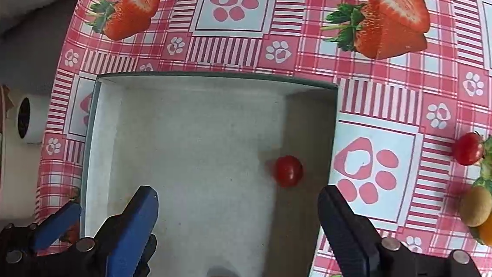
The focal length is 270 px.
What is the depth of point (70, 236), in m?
0.250
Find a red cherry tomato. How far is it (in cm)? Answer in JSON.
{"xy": [288, 168], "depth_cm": 17.4}
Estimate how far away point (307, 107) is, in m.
0.182
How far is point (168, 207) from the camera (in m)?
0.214
